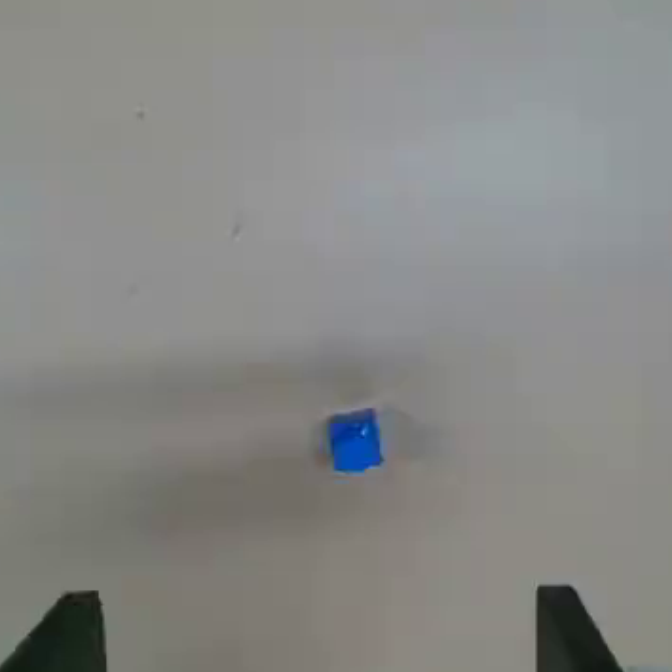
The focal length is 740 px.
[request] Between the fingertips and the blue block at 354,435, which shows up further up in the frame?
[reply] The blue block at 354,435.
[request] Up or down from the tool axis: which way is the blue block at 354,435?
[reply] Down.
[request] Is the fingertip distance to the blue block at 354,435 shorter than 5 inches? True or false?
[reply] False.
